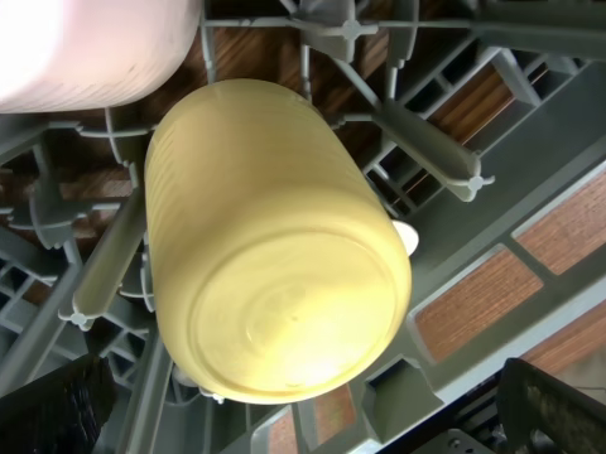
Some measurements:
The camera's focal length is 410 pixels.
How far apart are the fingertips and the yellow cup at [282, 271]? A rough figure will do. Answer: Roughly 3 centimetres.
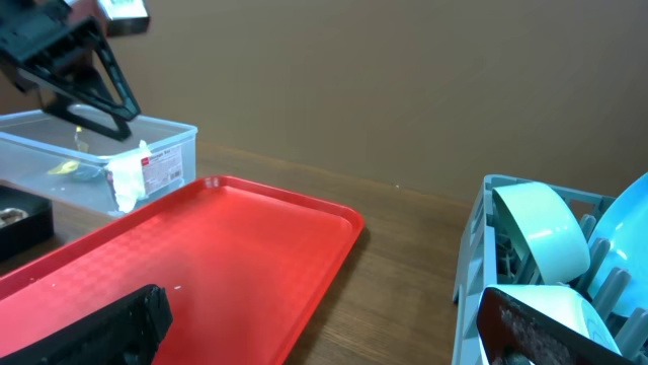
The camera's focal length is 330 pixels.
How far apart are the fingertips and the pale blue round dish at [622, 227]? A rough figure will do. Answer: Roughly 42 centimetres.
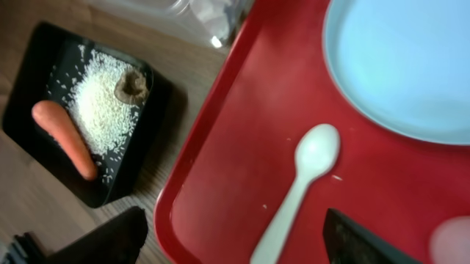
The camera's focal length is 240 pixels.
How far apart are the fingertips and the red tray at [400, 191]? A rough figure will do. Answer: Roughly 17 centimetres.
